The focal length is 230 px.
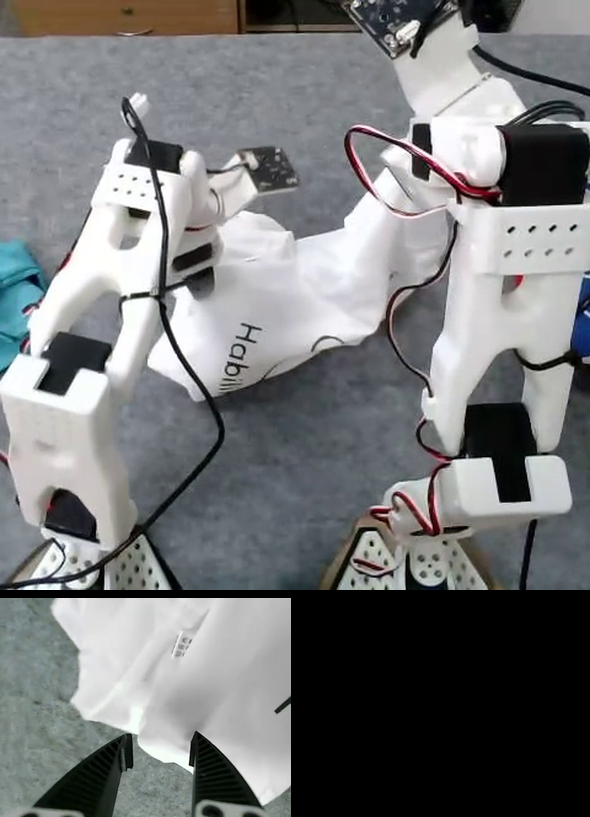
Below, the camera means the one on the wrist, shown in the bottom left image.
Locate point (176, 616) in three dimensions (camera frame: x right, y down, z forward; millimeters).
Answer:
(19, -55, 139)

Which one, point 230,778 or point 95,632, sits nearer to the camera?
point 230,778

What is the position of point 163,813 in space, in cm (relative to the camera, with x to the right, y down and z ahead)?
(1.5, 9.2, 20.2)

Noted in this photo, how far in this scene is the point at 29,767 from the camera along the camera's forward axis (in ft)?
0.63

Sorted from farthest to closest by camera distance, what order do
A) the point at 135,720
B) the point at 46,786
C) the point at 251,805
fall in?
1. the point at 46,786
2. the point at 135,720
3. the point at 251,805

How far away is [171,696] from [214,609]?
5.6 cm

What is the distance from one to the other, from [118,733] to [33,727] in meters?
0.07

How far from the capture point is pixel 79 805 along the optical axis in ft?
0.27

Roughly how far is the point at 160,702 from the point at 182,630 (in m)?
0.05

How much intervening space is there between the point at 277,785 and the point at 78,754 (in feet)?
0.48

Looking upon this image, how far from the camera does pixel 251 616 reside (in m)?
0.13

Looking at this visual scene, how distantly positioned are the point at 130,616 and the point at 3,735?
0.443 ft

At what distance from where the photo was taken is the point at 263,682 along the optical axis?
0.15 m

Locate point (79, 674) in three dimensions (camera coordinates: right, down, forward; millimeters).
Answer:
(-46, -23, 158)

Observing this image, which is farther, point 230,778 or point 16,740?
point 16,740

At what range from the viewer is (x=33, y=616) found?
146 mm

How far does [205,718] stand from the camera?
0.15 m

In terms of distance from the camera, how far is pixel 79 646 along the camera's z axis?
5.92 inches

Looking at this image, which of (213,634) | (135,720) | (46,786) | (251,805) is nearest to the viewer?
(251,805)

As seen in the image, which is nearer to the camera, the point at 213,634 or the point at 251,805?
the point at 251,805

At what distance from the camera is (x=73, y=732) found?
0.18 m

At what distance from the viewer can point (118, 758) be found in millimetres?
115

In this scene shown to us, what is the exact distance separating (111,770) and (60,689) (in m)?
0.09
